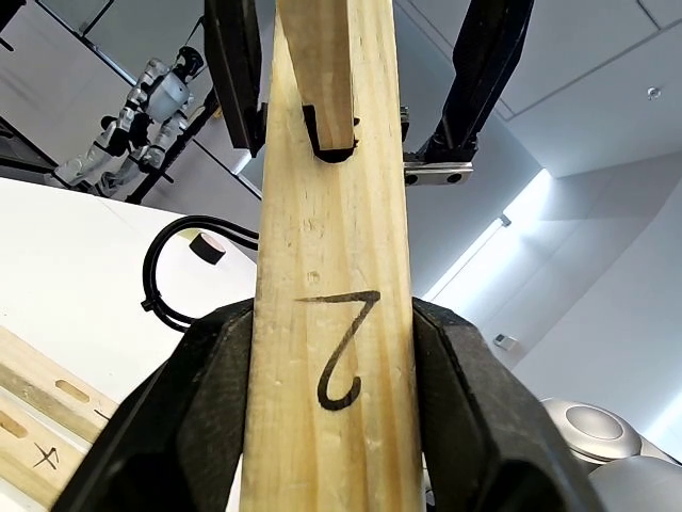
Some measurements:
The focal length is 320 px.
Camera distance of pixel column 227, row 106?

Maybe 112 mm.

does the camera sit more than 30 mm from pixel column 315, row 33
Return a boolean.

true

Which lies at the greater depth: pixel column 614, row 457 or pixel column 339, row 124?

Pixel column 614, row 457 lies farther out.

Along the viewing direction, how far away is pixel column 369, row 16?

It's about 116 mm away.

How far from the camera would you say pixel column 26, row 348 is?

I'd estimate 310 mm.

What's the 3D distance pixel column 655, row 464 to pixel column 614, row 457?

They're about 24 mm apart.

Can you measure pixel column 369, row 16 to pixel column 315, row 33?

Close to 63 mm.

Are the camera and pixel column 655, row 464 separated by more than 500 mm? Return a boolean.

false

